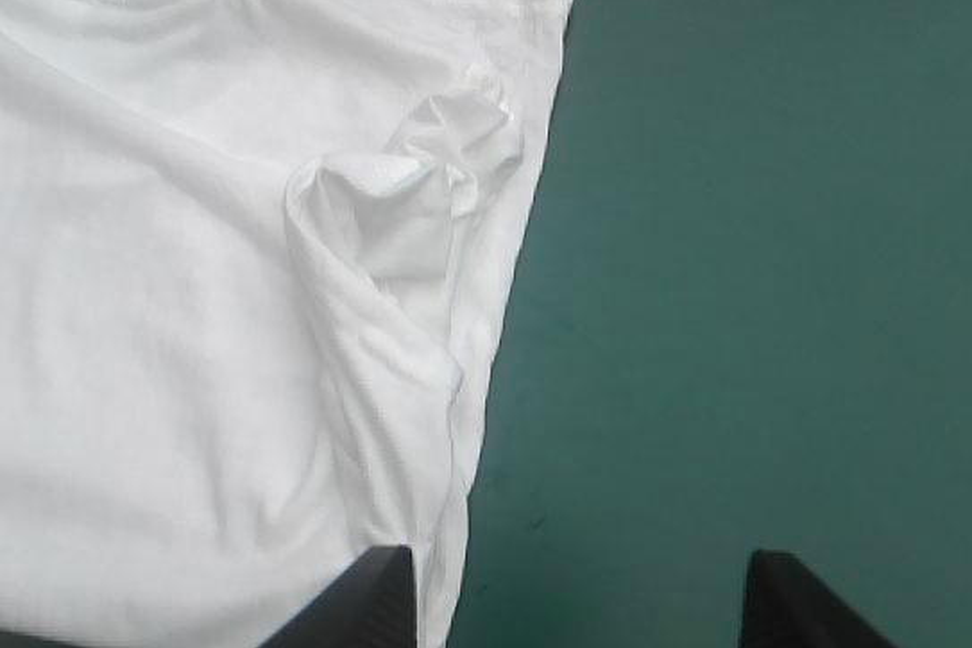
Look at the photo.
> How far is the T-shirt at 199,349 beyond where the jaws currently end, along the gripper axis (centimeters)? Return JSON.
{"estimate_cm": 21.5}
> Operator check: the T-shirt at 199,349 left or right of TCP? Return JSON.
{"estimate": "left"}
